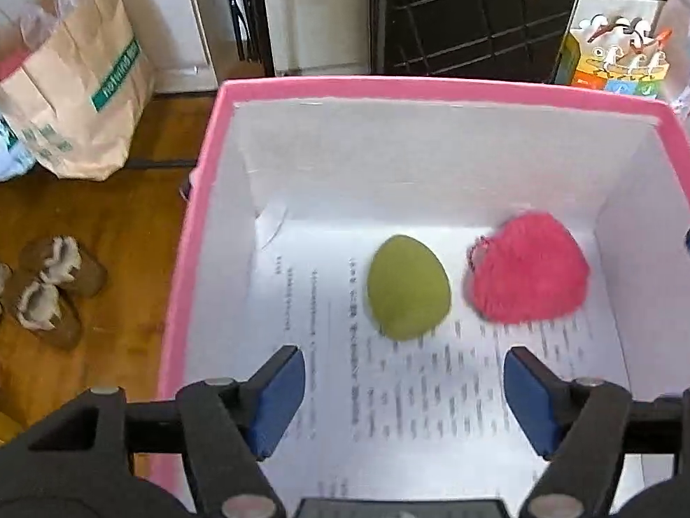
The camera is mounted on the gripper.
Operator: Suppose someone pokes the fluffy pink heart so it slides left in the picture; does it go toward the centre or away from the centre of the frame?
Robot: Toward the centre
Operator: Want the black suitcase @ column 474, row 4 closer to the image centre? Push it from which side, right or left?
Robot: Right
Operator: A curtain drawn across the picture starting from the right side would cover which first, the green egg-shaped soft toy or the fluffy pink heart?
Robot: The fluffy pink heart
